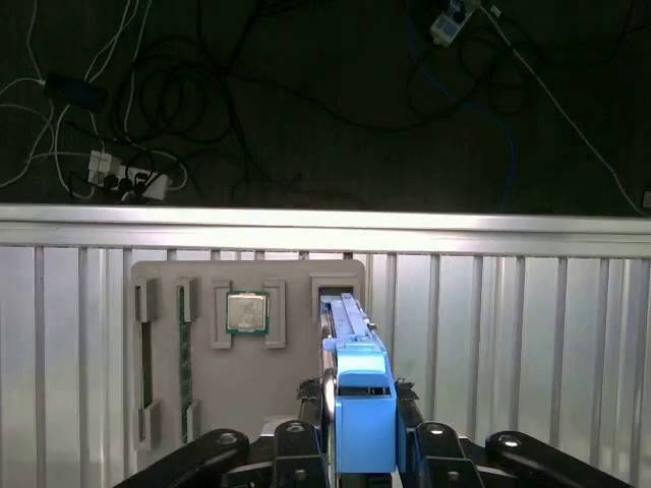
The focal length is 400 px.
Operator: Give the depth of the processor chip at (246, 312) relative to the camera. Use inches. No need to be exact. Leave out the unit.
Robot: 13
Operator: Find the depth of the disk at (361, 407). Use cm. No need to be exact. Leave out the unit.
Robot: 13
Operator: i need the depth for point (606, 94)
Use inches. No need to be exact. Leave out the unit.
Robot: 45
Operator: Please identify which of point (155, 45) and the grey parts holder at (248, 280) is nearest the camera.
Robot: grey parts holder at (248, 280)
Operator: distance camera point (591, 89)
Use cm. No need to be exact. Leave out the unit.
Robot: 114
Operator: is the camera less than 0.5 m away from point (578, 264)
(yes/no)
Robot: Yes.
